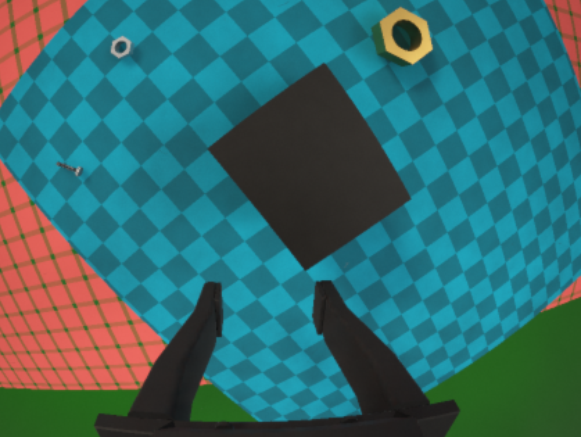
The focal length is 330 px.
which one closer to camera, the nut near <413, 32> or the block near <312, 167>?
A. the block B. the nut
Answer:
A.
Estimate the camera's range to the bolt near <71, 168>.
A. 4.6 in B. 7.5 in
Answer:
B.
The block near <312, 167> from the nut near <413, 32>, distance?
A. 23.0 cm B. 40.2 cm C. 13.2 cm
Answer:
C.
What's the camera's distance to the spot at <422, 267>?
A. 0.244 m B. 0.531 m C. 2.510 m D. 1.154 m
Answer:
A.
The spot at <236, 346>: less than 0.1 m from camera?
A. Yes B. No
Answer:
B.
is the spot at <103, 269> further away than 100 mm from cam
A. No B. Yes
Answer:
B.
